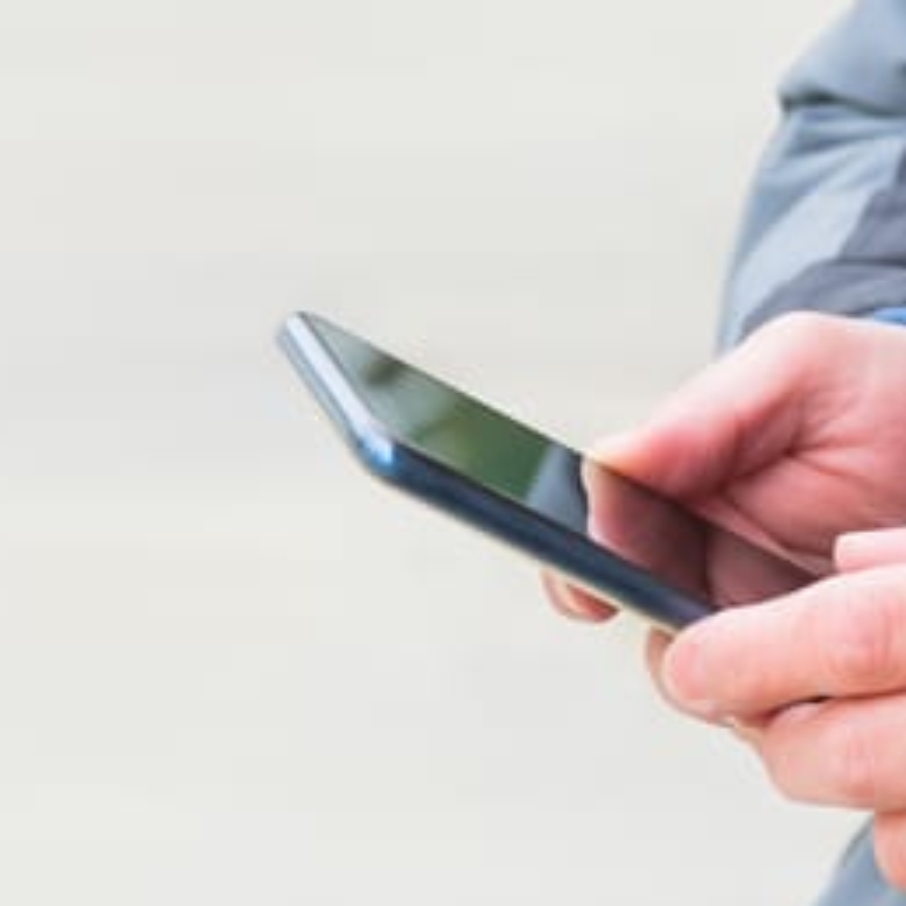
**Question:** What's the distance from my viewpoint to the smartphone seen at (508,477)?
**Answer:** 33.8 in.

